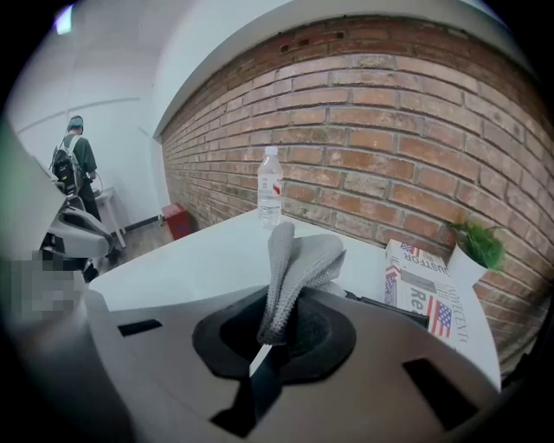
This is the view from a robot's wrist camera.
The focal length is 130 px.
Give me the depth of the grey knitted cloth located at (296, 259). Answer: 10.4 cm.
How far does the point at (164, 185) lie from the point of view of this shot? Answer: 180.7 cm.
If I drew a straight line from the grey knitted cloth located at (296, 259) to the point at (253, 148), how long would it be? Answer: 51.0 cm.
Farther one, the point at (251, 246) or the point at (190, 263)? Answer: The point at (251, 246).
Can you tell how far the point at (266, 178) is from the camera? Answer: 31.8 cm.
What's the straight distance from the point at (266, 178) over to the point at (164, 185)? Answer: 249.5 cm.
